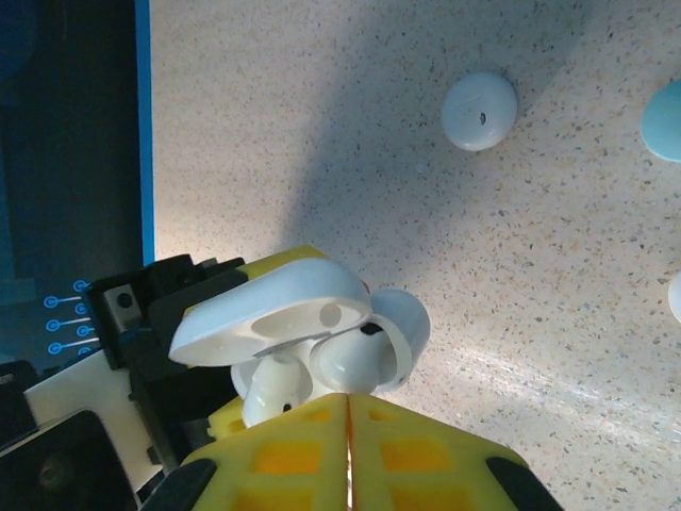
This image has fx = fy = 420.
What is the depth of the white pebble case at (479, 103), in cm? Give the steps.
True size ~ 4.9 cm
Edges: (479, 71), (479, 150)
Size in the image = 150 - 71 = 79 px
Depth = focal length * true size / size in the image = 420 * 4.9 / 79 = 26.1 cm
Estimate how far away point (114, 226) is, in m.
0.658
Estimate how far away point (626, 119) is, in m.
0.230
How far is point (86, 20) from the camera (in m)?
0.579
